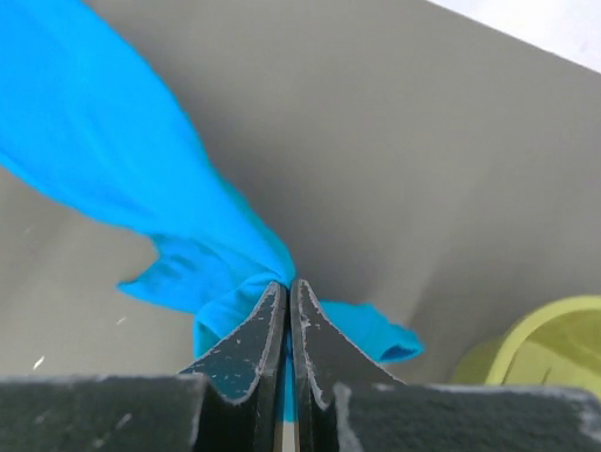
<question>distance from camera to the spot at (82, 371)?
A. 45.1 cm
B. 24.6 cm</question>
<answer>A. 45.1 cm</answer>
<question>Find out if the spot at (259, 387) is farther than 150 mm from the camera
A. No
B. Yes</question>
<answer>A. No</answer>
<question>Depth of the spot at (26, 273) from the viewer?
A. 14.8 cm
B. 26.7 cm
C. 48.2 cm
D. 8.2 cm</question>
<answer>C. 48.2 cm</answer>
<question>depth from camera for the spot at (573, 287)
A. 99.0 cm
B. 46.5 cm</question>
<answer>B. 46.5 cm</answer>
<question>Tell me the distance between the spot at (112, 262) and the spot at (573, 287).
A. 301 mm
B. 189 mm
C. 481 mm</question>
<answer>C. 481 mm</answer>
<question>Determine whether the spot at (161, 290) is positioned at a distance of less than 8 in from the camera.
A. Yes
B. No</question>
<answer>B. No</answer>
